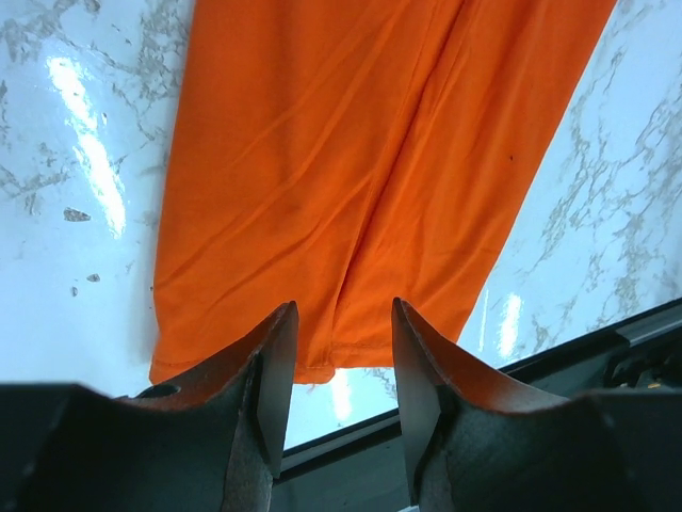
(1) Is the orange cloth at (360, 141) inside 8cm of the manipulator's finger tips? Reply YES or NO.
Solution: NO
